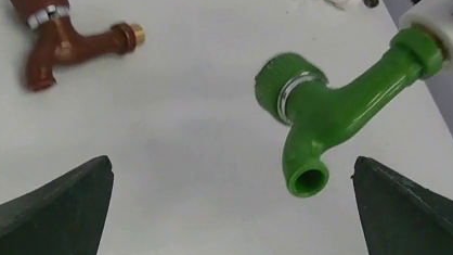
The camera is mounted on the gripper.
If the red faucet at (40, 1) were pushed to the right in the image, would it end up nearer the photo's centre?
yes

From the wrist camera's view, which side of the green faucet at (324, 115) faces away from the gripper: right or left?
right

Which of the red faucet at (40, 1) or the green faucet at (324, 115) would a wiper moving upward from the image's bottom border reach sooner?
the green faucet

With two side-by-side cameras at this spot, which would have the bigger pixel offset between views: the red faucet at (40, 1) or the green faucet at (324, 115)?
the green faucet

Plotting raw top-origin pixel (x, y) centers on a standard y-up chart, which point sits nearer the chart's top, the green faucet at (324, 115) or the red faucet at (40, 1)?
the green faucet

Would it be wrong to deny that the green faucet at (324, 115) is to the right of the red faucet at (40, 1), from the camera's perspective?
yes

